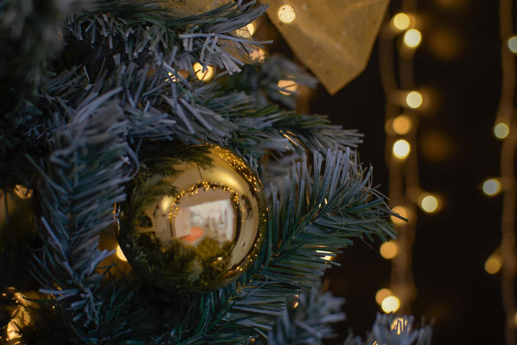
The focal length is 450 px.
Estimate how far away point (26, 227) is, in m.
0.291
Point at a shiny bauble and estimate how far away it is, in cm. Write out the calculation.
Pixel: (193, 219)
Edges: (127, 260), (258, 178)
Apparent span = sqrt((258 - 127)**2 + (260 - 178)**2) = 155 px
Actual span ~ 8.0 cm
Distance = focal length * actual span / apparent span = 450 * 8.0 / 155 = 23.2 cm
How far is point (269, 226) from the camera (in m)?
0.257
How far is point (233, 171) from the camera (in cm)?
24.1
